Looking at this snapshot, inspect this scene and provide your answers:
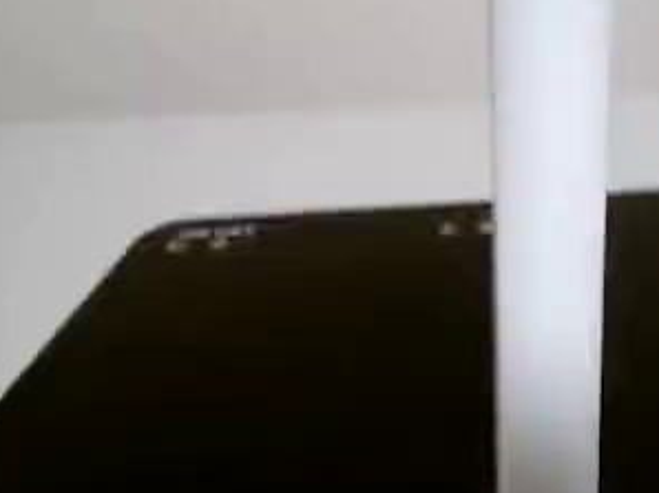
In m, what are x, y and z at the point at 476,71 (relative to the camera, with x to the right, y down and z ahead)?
(0.076, -0.091, 0.396)

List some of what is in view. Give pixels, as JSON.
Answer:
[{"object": "pencil", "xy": [549, 147]}, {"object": "tablet", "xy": [217, 436]}]

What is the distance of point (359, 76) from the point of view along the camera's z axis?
409mm

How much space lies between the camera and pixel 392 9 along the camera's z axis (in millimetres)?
393

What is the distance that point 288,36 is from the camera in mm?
409

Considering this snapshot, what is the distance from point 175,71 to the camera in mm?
427

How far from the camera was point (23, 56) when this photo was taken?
43.8cm

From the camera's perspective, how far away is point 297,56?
41.1cm

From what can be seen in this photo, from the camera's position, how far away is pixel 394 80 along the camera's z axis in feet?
1.329

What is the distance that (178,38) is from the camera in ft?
1.379

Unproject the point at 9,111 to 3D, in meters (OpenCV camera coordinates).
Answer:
(-0.174, -0.074, 0.453)
